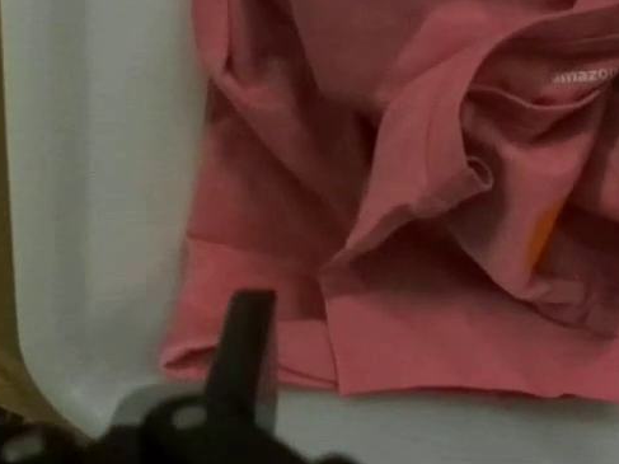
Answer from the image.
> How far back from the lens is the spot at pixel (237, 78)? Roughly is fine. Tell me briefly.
About 13 in from the camera.
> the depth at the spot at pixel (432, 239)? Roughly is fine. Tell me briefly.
The camera is 13 in from the spot at pixel (432, 239).
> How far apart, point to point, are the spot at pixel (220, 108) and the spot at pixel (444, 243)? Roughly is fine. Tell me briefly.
Best guess: 4 in.
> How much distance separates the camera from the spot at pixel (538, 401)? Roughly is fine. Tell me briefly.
I'd say 13 in.
